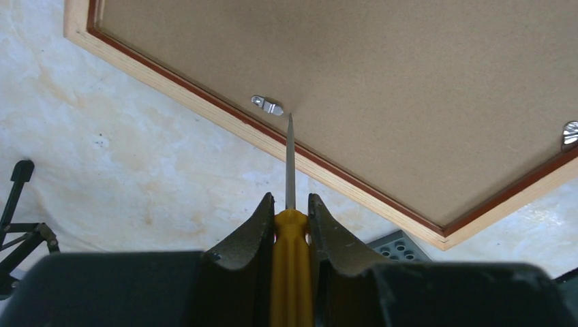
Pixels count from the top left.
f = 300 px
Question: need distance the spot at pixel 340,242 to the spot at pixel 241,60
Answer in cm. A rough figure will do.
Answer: about 15 cm

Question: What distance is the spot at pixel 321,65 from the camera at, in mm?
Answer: about 187 mm

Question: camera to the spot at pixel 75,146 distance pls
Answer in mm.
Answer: about 273 mm

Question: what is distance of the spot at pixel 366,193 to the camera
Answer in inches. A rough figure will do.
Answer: about 9 in

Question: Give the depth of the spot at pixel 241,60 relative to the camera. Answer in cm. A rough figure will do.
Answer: about 19 cm

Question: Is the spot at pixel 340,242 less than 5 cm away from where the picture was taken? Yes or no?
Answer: no

